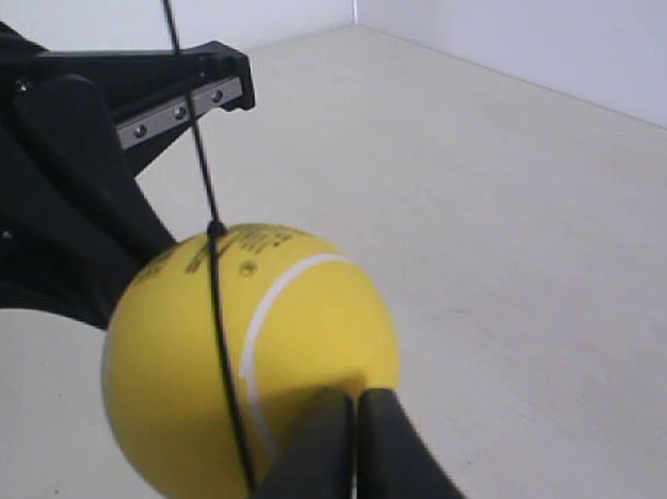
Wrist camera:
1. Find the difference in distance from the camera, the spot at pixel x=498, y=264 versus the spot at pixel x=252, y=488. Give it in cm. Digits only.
37
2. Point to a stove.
not visible
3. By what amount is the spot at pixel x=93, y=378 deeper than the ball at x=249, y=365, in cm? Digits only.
31
